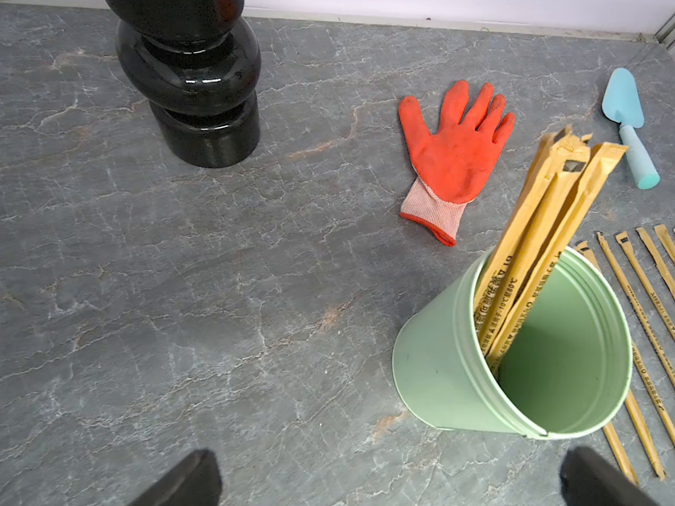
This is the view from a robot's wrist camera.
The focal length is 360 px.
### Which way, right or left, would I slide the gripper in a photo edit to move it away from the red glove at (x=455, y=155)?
left

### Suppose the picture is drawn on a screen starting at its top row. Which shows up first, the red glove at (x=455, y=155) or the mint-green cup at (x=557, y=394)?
the red glove

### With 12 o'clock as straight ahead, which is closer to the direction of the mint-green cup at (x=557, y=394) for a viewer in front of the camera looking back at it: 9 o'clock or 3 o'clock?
9 o'clock

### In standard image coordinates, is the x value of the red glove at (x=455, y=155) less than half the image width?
no

